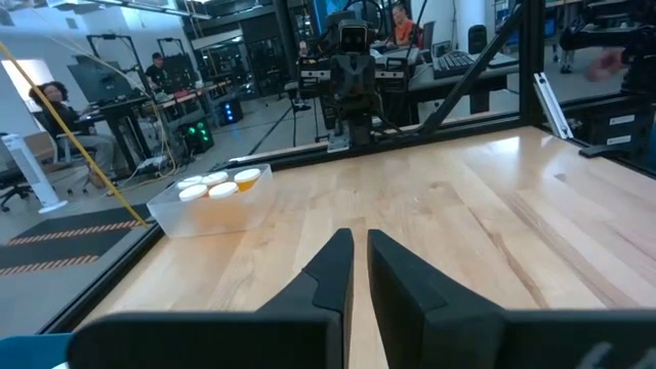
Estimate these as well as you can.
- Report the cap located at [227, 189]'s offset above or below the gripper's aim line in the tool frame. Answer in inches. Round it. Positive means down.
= +5
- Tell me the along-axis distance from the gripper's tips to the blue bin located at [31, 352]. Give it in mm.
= 114
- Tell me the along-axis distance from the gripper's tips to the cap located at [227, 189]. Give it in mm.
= 388
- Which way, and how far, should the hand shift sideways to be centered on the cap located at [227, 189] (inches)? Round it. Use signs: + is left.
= +7
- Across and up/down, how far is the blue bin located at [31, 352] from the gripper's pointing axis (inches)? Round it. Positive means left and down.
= (+10, +7)
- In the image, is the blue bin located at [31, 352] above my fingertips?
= no
